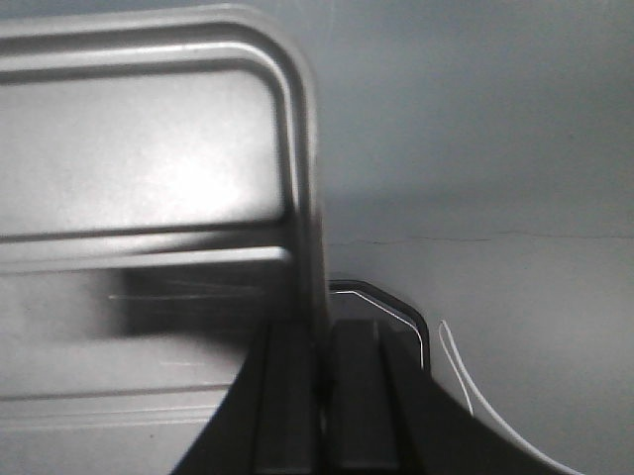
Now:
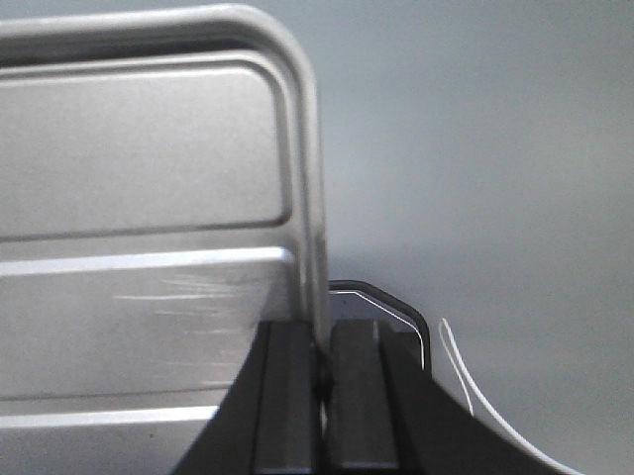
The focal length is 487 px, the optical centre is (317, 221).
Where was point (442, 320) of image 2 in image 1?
[441, 321]
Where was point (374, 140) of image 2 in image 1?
[375, 140]
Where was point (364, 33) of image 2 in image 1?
[365, 33]
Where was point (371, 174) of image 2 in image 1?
[372, 174]
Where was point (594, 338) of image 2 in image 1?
[594, 340]
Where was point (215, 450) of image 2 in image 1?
on the gripper
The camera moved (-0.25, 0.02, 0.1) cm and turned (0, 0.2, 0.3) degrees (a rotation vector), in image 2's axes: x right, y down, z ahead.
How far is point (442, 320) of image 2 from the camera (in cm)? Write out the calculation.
Match in image 1: (441, 321)
Lens distortion: small
Corrected for the turn = (441, 321) rotated by (0, -0.2, -0.3) degrees = (440, 320)
Disparity in x = 440 - 442 = -2 px, too small to triangulate
Estimated depth ≈ 100.6 cm
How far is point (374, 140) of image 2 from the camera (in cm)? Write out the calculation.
Match in image 1: (375, 140)
Lens distortion: small
Corrected for the turn = (375, 140) rotated by (0, -0.2, -0.3) degrees = (373, 140)
Disparity in x = 373 - 374 = -1 px, too small to triangulate
Estimated depth ≈ 93.6 cm
